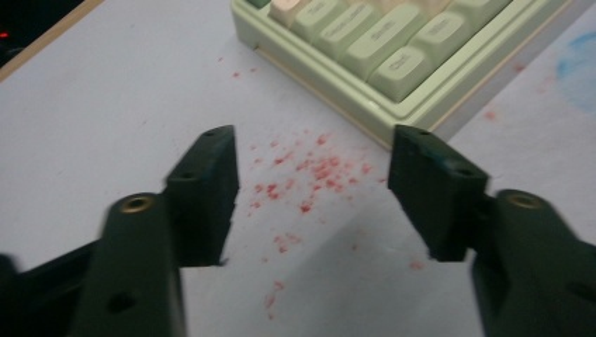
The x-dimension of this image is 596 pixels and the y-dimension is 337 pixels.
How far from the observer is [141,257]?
0.196 feet

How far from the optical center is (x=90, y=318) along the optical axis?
1.89 inches

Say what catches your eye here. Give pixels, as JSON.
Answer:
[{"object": "red speckled stain", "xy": [309, 174]}]

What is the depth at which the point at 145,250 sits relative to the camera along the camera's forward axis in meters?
0.061

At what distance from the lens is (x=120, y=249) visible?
0.202 feet

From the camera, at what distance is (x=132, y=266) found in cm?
5.8

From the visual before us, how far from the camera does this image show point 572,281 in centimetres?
5.5

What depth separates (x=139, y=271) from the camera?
5.6 centimetres

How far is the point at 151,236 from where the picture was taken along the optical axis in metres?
0.065
